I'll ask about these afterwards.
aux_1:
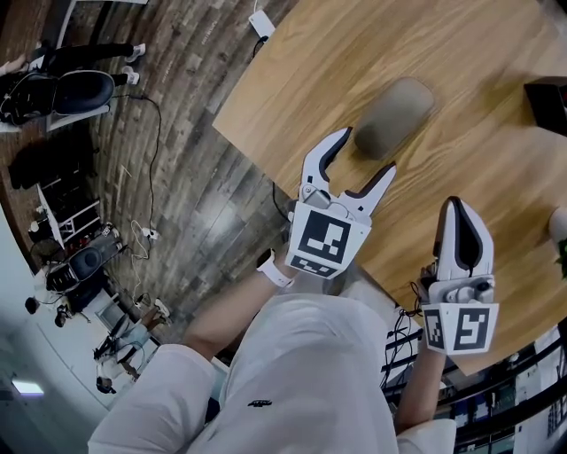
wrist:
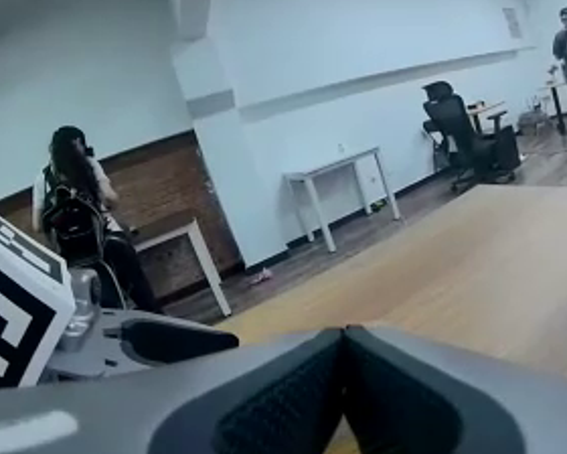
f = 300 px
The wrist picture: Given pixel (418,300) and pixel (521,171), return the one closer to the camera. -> Pixel (418,300).
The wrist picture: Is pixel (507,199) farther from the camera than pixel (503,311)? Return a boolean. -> True
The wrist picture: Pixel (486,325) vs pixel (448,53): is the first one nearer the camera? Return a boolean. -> True
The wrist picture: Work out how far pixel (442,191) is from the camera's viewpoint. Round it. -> 298 cm.
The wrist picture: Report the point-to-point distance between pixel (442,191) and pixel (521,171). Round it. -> 89 cm.
